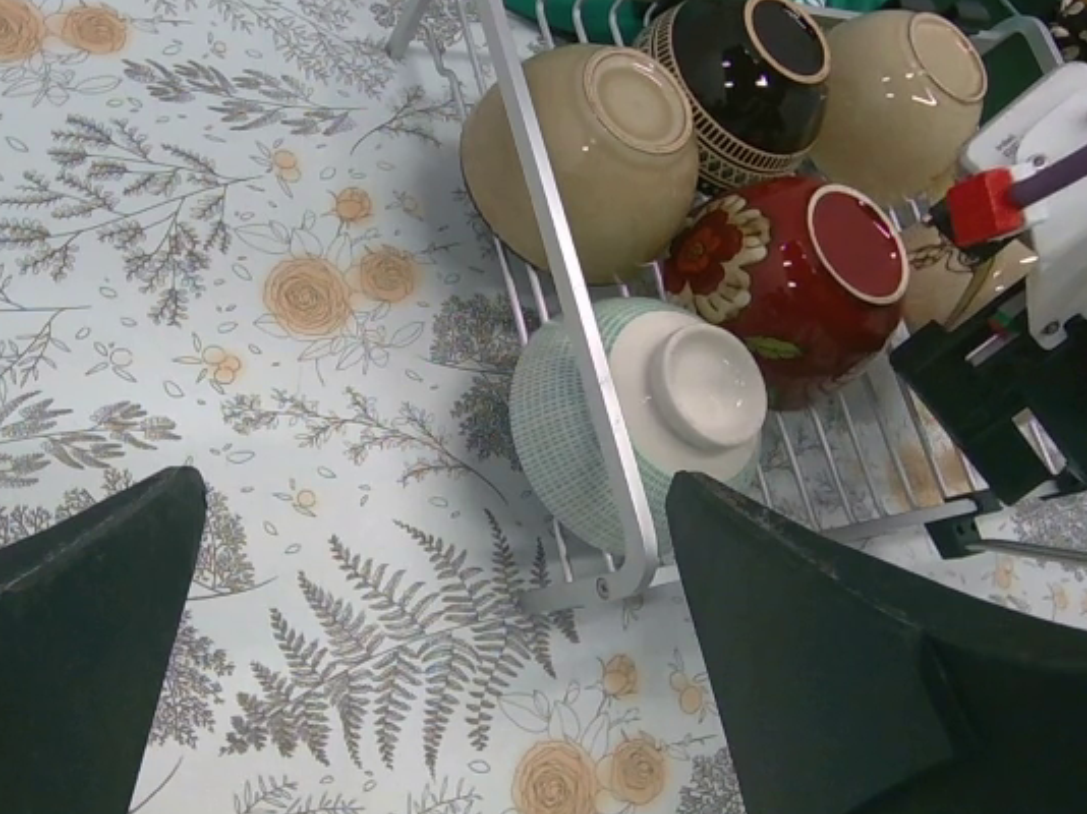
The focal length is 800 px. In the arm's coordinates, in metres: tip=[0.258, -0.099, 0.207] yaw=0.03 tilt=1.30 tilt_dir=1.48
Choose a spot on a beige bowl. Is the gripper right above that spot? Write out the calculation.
Beige bowl: at (908, 78)
Spot straight below the gripper: (254, 611)
Gap right in the picture ~ 0.294 m
Gap up in the picture ~ 0.275 m
Picture right, in the arm's axes = (cos(yaw), sin(yaw)) = (cos(0.03), sin(0.03)) = (1.000, 0.030)
Picture up, in the arm's axes = (-sin(yaw), cos(yaw)) = (-0.030, 1.000)
Move = gap right * picture right + gap up * picture up = 0.294 * (1.000, 0.030) + 0.275 * (-0.030, 1.000) = (0.286, 0.284) m
Goal = tip + move = (0.258, -0.099) + (0.286, 0.284) = (0.544, 0.185) m
Distance to move = sqrt(0.286**2 + 0.284**2) = 0.403 m
Lined up (within 0.02 m)? 0.403 >= 0.02, so no
